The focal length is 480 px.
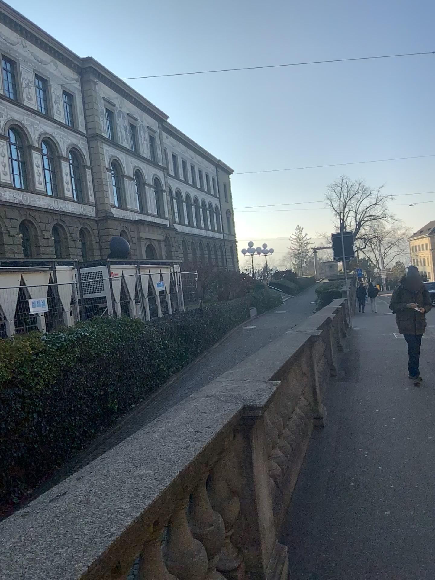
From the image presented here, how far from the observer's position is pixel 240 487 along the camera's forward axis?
2.32 metres

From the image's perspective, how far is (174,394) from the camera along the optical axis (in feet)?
8.00

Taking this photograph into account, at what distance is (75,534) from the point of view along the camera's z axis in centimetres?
104

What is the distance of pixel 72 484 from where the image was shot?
131 centimetres

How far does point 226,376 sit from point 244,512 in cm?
76

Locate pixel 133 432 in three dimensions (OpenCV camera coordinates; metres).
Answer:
(-0.31, 0.55, 1.78)

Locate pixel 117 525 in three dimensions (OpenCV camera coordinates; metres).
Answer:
(-0.22, 0.55, 1.09)

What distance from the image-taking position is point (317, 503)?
3455 millimetres

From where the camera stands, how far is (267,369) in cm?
319

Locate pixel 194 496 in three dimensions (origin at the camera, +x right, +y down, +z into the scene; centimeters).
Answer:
(-9, 85, 192)

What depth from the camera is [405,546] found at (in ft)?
9.42

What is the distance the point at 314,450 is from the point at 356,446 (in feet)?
1.38

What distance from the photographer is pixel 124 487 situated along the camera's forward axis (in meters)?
1.28

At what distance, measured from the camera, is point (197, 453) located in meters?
1.62
